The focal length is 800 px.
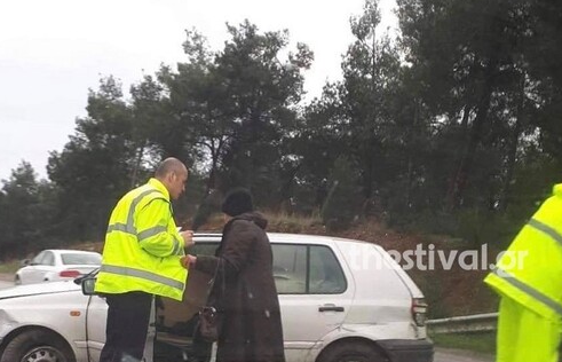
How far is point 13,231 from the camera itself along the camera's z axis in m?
6.63

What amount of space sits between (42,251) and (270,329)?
2327 mm

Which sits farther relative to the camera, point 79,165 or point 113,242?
point 79,165

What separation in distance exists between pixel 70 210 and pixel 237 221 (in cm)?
174

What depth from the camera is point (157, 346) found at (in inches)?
224

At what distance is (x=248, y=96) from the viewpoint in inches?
240

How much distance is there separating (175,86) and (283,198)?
1206 mm

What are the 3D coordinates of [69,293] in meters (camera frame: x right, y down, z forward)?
(-1.60, 0.85, 5.99)

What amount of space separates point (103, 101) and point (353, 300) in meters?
2.47

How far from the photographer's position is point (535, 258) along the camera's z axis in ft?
13.5

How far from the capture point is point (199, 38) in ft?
19.9

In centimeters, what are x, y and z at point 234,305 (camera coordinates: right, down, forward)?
(-31, 83, 528)

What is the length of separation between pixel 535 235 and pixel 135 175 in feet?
10.5

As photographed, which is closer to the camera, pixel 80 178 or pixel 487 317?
pixel 487 317

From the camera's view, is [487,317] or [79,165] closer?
[487,317]

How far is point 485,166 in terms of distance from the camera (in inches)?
226

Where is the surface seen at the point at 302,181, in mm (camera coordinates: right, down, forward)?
(161, 4, 5903)

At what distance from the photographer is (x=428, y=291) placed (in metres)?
6.05

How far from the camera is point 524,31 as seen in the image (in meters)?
5.95

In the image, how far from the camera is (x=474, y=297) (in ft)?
17.7

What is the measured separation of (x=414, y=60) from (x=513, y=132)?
976mm
